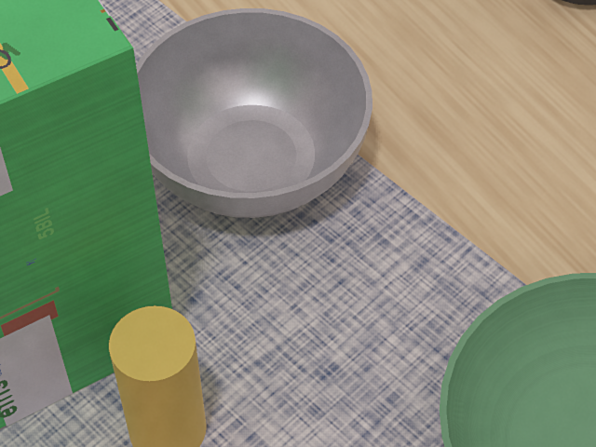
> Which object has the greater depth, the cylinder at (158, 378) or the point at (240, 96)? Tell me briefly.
It would be the point at (240, 96).
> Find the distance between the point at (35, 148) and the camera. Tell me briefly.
Maybe 473 millimeters.
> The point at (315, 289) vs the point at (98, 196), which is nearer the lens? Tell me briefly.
The nearer one is the point at (98, 196).
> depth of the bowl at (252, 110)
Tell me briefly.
Looks like 701 millimeters.
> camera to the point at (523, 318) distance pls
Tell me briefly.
Roughly 608 millimeters.
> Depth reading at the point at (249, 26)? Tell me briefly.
688 millimeters from the camera.
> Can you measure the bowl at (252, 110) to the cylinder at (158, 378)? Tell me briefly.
That's roughly 212 millimeters.
